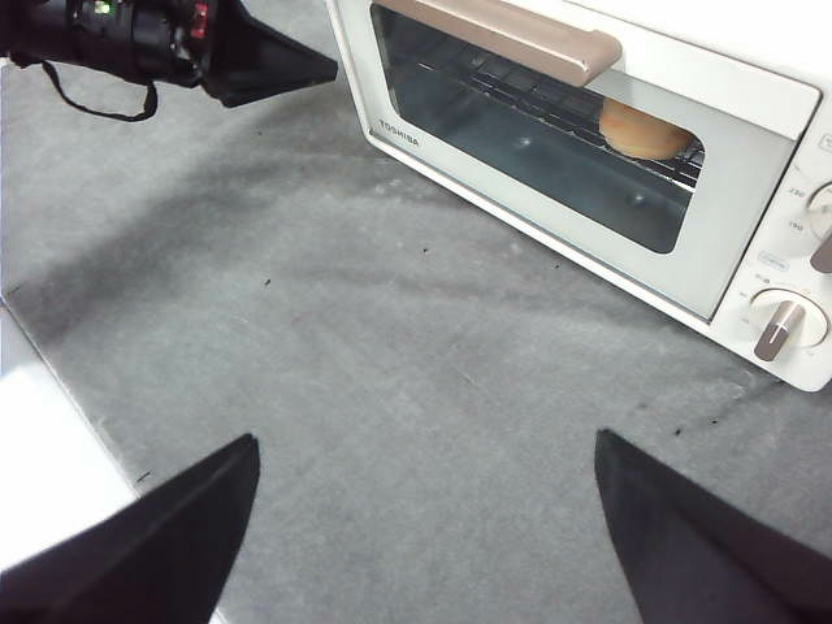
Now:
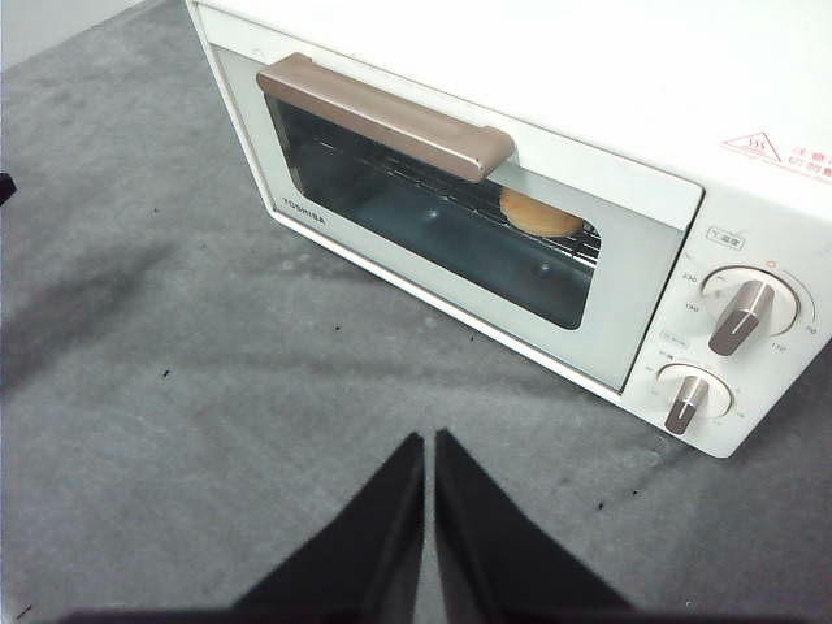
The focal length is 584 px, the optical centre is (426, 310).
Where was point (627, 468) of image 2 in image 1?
[708, 398]
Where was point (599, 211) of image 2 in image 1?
[705, 119]
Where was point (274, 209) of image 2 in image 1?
[371, 132]
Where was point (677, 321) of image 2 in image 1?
[778, 241]
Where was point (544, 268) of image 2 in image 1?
[637, 198]
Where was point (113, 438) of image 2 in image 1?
[221, 336]
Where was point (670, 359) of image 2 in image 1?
[766, 283]
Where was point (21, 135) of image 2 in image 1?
hidden
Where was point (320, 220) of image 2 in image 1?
[415, 143]
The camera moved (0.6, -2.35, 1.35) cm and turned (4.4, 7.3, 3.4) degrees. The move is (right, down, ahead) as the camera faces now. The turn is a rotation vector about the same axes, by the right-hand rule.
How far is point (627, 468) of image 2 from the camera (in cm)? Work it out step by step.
Match in image 1: (708, 398)
Lens distortion: small
Corrected for the turn = (708, 398) rotated by (-4.4, -7.3, -3.4) degrees = (630, 425)
Parallax in y = 425 − 468 = -43 px
Pixels from centre = 425 − 310 = 115 px
Depth = (focal length × move down − pixels from centre × move ahead) ÷ parallax = (584 × (-2.35) − 115 × 1.35) ÷ (-43) = (-1372.4 − 155.25) ÷ (-43) = -1527.65 ÷ (-43) = 35.5 cm
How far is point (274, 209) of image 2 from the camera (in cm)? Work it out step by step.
Match in image 1: (371, 132)
Lens distortion: small
Corrected for the turn = (371, 132) rotated by (-4.4, -7.3, -3.4) degrees = (287, 183)
Parallax in y = 183 − 209 = -26 px
Pixels from centre = 183 − 310 = -127 px
Depth = (focal length × move down − pixels from centre × move ahead) ÷ parallax = (584 × (-2.35) − (-127) × 1.35) ÷ (-26) = (-1372.4 − (-171.45)) ÷ (-26) = -1200.95 ÷ (-26) = 46.2 cm
